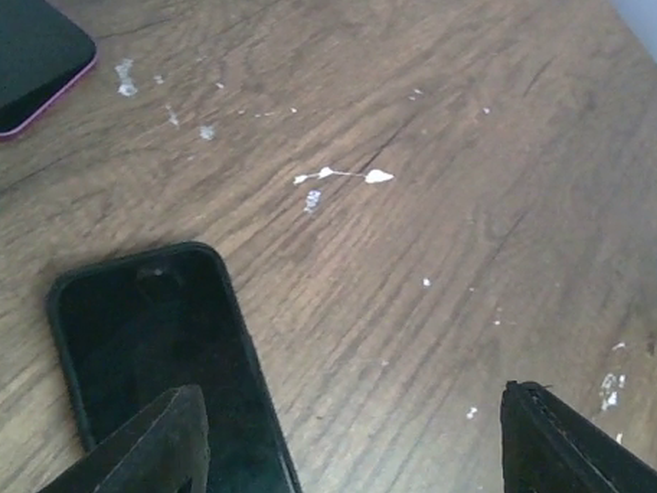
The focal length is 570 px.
Determine whether the surface at (584, 401) or the surface at (160, 222) is closer to the camera.
The surface at (160, 222)
Out of the surface at (396, 314) and the surface at (444, 74), which one is the farther away?
The surface at (444, 74)
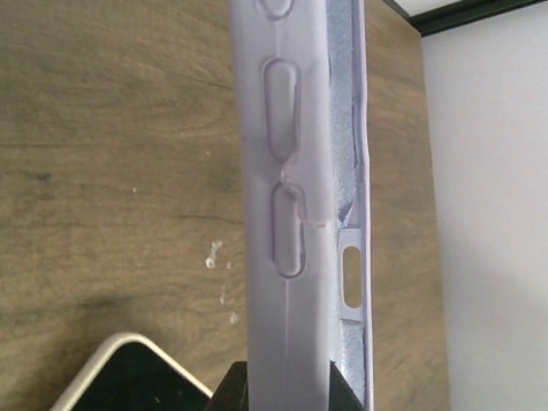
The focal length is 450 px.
Determine whether the surface at (22, 73) or the surface at (292, 153) is closer to the camera.
The surface at (292, 153)
Out of the surface at (185, 176) and the surface at (50, 82), which one is the farther away?
The surface at (185, 176)
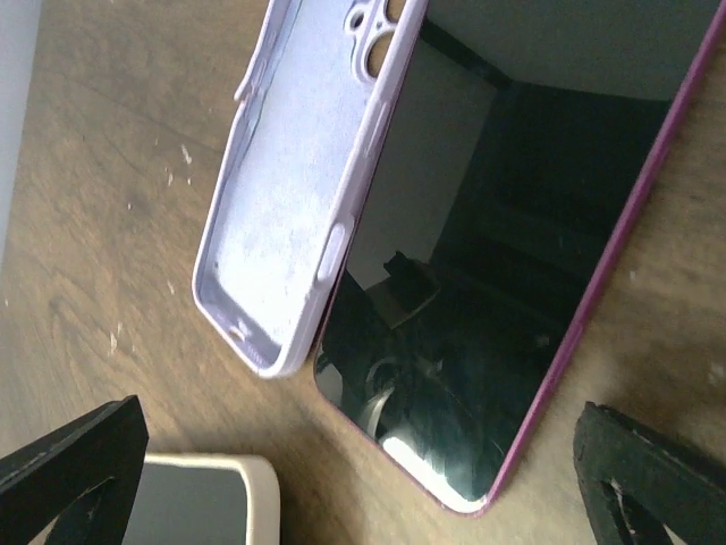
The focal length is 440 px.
Determine whether the surface at (588, 340) or the surface at (287, 361) is closer to the camera.
The surface at (588, 340)
Out of the surface at (276, 349) and the surface at (230, 200), which one is the farther away?
The surface at (230, 200)
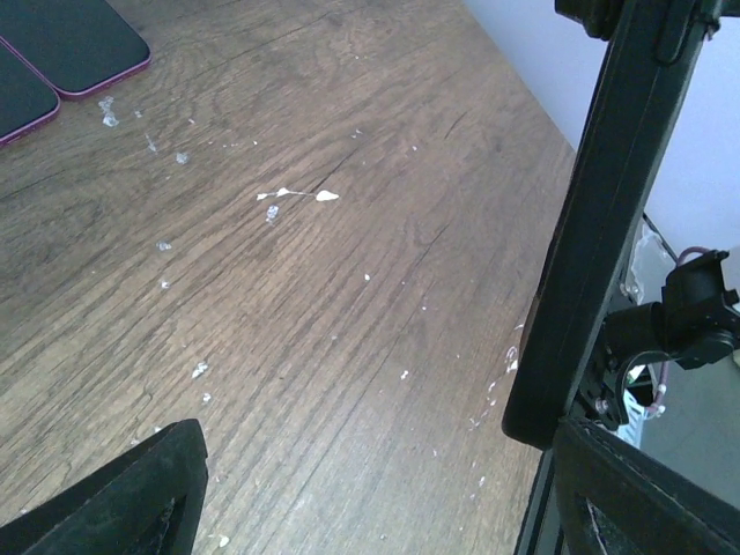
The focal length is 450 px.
Determine whether the surface at (461, 231) or the surface at (185, 80) is closer to the camera.
The surface at (185, 80)
Out of the surface at (660, 86) and the surface at (13, 222), which one is the farther away?
The surface at (13, 222)
